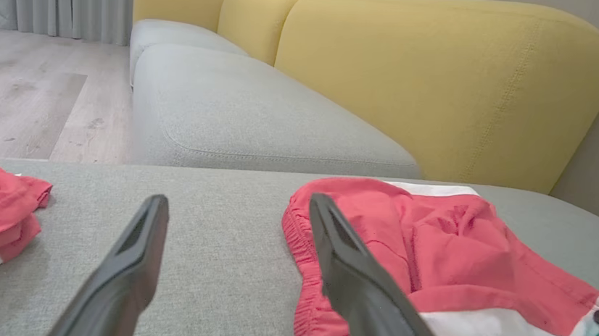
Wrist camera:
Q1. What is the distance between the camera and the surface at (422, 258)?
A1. 0.26 m

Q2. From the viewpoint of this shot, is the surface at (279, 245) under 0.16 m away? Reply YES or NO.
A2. NO

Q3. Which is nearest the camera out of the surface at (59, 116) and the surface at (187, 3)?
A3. the surface at (59, 116)

